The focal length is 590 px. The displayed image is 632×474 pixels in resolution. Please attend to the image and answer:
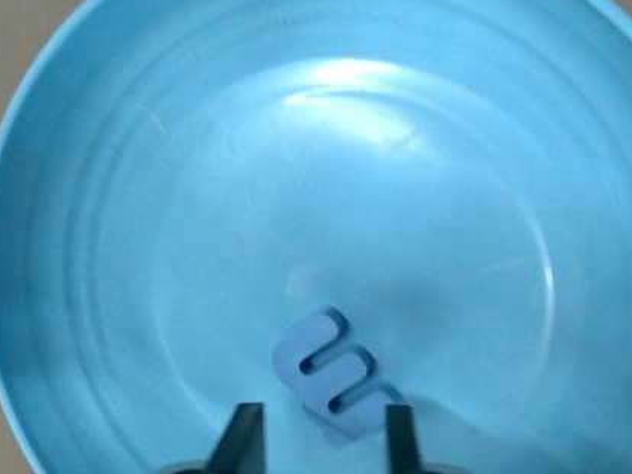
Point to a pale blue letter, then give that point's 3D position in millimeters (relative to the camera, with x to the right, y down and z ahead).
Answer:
(338,376), at (7, 40, 169)

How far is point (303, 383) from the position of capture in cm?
17.2

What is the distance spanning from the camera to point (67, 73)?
0.511 feet

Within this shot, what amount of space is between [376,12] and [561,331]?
95 mm

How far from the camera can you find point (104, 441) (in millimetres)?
184

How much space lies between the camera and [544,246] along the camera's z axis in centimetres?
14.9

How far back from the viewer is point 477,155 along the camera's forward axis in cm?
15.0

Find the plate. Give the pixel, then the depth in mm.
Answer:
[597,142], 136 mm

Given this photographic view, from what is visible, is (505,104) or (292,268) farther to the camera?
(292,268)

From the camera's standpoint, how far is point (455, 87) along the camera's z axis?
147 millimetres

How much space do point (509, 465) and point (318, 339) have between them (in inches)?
2.53

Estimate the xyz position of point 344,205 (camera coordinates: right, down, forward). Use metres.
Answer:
(0.008, -0.009, 0.161)

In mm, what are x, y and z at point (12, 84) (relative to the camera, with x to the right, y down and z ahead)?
(-92, -47, 186)

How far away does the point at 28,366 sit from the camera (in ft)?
0.583

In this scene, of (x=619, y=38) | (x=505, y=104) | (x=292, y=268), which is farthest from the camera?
(x=292, y=268)

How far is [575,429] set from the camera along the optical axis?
0.500ft

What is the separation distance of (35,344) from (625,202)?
167 millimetres

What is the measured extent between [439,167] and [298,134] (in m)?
0.039

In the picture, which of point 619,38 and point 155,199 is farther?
point 155,199
